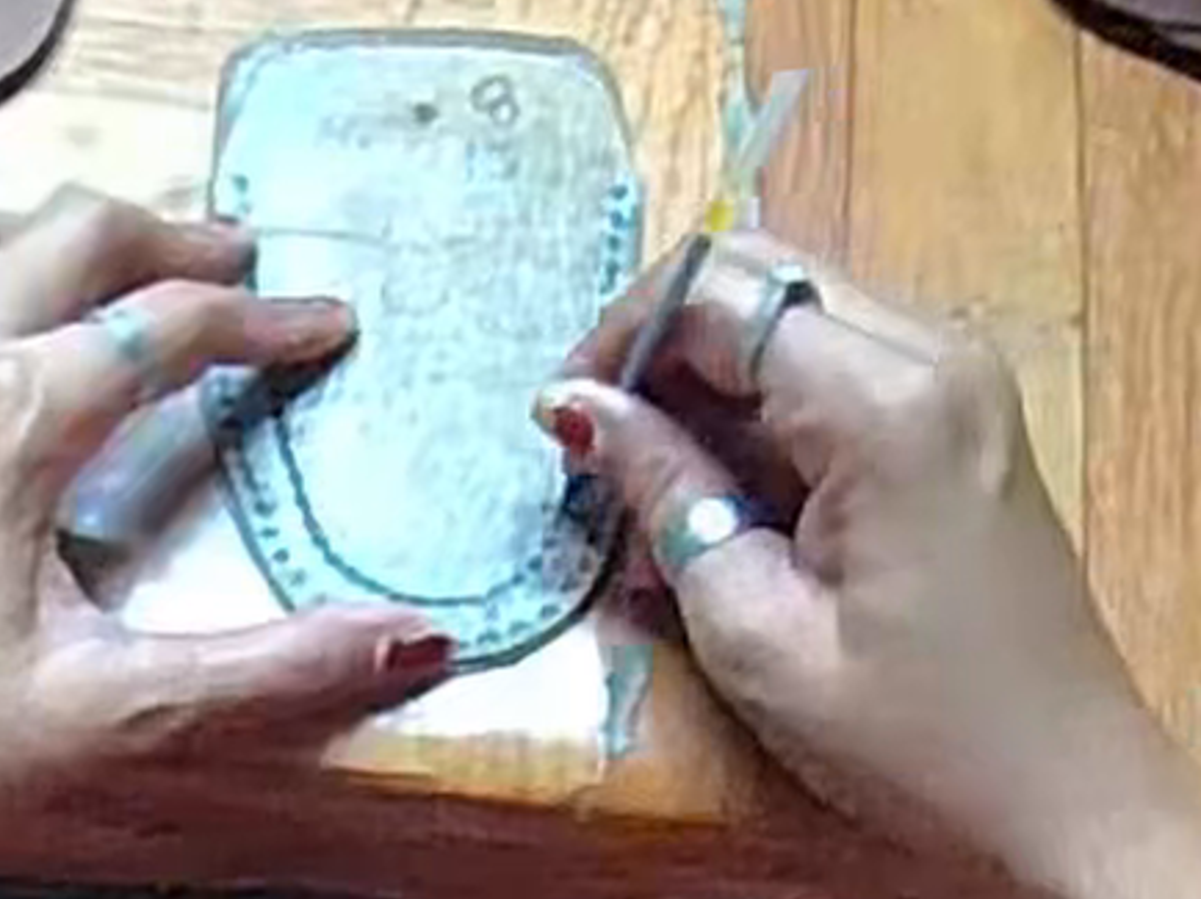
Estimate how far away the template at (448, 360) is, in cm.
44.1
